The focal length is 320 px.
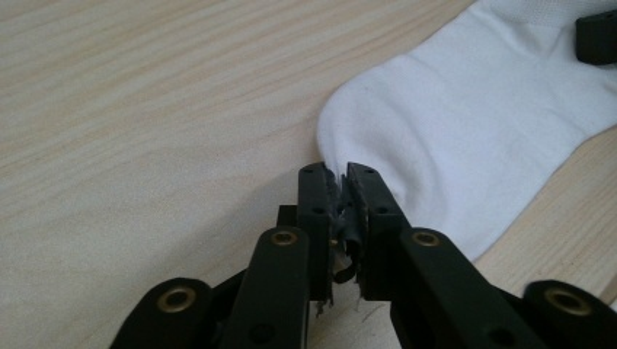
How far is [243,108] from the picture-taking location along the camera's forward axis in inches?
4.88

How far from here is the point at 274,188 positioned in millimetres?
114

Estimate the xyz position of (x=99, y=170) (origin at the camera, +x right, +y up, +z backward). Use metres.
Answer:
(-0.071, 0.001, -0.107)

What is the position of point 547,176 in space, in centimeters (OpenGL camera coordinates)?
(10.3, -0.1, -13.5)

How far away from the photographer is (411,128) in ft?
0.379

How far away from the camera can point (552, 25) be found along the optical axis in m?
0.164

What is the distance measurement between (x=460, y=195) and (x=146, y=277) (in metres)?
0.116

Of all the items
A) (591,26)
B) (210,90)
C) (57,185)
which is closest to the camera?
(57,185)

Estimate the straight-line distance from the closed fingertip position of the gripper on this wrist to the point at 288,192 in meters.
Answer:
0.017

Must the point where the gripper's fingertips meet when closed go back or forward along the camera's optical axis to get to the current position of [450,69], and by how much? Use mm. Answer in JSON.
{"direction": "forward", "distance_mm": 34}

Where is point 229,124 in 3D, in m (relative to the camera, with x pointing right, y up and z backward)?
(-0.030, 0.019, -0.120)

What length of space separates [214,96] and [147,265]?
0.066 m

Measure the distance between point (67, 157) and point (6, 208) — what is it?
2.2cm

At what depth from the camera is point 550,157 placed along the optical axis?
0.455ft

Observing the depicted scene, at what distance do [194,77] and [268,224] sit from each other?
0.066 meters

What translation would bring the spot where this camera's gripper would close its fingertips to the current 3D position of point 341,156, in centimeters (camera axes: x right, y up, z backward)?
(0.1, 1.4, 0.7)

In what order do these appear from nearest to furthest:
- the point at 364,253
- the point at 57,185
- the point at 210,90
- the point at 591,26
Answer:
1. the point at 364,253
2. the point at 57,185
3. the point at 210,90
4. the point at 591,26

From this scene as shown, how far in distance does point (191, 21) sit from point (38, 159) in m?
0.079

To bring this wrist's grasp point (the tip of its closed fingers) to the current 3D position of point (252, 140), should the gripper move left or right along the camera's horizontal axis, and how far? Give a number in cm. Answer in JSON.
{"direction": "left", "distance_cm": 3.1}

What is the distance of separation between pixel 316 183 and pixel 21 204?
0.309ft

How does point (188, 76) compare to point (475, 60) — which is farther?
point (475, 60)

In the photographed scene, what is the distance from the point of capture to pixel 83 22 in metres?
0.127

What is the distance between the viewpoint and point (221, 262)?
0.335 feet

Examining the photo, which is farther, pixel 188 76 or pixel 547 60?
pixel 547 60

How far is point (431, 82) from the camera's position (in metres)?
0.143

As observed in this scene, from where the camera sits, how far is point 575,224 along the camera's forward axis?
0.128 m

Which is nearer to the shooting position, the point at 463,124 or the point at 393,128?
the point at 393,128
